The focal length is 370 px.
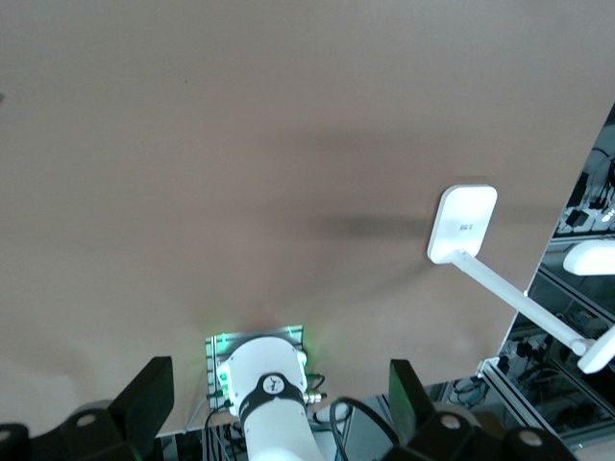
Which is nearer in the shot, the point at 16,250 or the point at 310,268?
the point at 16,250

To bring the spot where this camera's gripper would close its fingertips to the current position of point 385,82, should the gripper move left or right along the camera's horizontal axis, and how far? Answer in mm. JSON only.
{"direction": "right", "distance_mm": 128}

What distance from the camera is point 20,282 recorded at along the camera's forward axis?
56.6cm

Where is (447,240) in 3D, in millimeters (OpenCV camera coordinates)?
(275, 17, 744)

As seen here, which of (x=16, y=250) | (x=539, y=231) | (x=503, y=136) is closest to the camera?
(x=16, y=250)

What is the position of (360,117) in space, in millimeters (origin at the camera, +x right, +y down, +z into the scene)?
(81, -182, 590)

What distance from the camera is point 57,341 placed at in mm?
629

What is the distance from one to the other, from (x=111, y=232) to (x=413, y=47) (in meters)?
0.54

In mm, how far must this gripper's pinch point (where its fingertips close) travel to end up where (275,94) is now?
457

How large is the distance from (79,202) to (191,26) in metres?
0.29

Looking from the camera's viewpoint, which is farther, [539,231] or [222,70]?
[539,231]

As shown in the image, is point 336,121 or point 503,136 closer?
point 336,121

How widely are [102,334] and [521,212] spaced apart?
852 mm

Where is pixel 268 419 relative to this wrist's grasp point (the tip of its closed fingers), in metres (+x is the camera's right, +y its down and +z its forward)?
(-0.057, 0.247, 0.441)

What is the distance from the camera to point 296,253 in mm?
676

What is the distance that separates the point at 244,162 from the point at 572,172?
0.68 meters

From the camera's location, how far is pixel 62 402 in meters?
0.69

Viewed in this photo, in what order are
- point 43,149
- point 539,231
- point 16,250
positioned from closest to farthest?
point 43,149 → point 16,250 → point 539,231

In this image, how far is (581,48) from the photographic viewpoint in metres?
0.64

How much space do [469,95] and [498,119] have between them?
83 mm

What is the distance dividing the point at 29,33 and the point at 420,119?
54.8cm

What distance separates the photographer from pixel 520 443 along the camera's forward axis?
0.09 metres

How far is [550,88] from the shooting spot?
66.0cm

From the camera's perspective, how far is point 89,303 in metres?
0.61

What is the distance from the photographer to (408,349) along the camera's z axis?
89.2cm

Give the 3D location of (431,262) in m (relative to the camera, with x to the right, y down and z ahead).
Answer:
(0.256, 0.064, 0.779)

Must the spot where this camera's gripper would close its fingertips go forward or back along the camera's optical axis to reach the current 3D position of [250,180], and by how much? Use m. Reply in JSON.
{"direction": "forward", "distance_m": 0.425}
